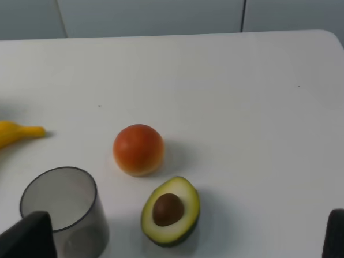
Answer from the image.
nearest to cam (the spot at pixel <227, 104>|the spot at pixel <208, 211>) ... spot at pixel <208, 211>
Euclidean distance the spot at pixel <55, 78> to the fruit @ <138, 149> (inches) ... 10.2
the fruit @ <138, 149> distance from viewpoint (inches) ... 16.5
the spot at pixel <55, 78> depth value (inches) ... 23.5
sensor-to-spot at pixel <45, 187> distance (inches) ... 13.6
distance between the spot at pixel <340, 103> and the spot at pixel <279, 78> (inches) ... 4.0
the spot at pixel <146, 224> camera distance (inches) ... 14.6
